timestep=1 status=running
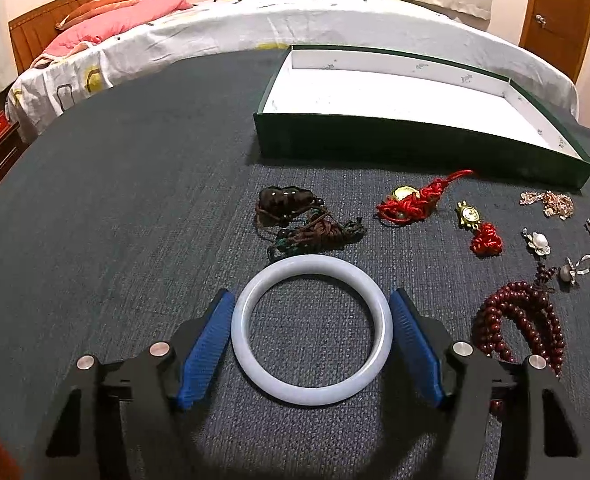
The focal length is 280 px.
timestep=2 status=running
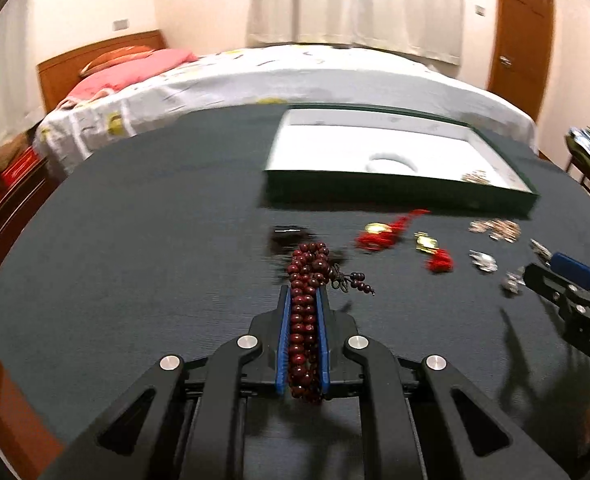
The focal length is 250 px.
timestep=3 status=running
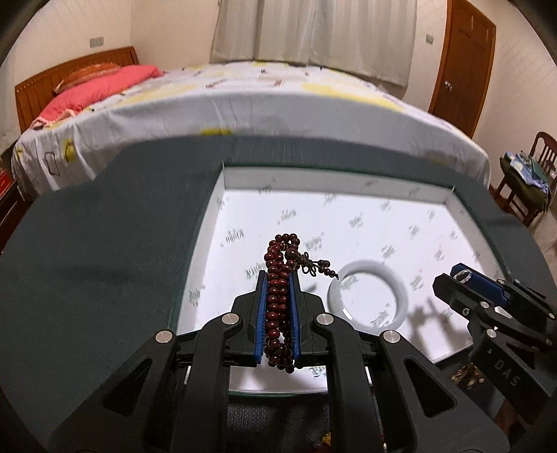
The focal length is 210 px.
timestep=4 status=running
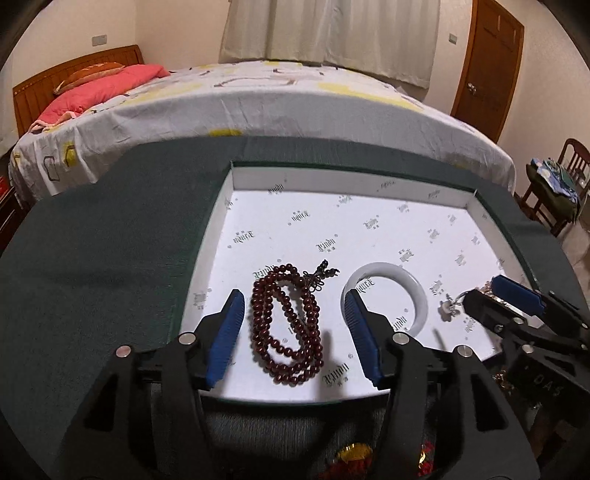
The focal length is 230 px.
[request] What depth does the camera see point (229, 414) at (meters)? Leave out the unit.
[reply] 0.098
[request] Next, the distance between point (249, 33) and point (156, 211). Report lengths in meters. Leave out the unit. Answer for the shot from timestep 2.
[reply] 1.957
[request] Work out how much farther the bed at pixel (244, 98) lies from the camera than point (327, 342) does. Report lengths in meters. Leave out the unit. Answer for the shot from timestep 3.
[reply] 0.327
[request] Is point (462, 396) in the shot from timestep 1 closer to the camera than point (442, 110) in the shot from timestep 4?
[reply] yes
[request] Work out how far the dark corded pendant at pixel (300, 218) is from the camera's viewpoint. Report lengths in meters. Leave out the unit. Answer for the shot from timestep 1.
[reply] 0.153
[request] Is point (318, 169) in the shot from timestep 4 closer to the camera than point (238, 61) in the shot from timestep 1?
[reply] yes
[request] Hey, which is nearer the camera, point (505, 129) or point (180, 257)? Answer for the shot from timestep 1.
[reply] point (180, 257)
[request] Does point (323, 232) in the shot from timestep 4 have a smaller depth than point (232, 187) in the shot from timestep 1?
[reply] no
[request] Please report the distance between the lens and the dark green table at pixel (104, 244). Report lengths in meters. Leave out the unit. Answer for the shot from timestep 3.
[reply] 0.171
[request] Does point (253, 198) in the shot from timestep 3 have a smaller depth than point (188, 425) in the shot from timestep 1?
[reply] no
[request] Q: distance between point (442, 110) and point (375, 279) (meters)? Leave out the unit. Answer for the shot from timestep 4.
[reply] 2.221
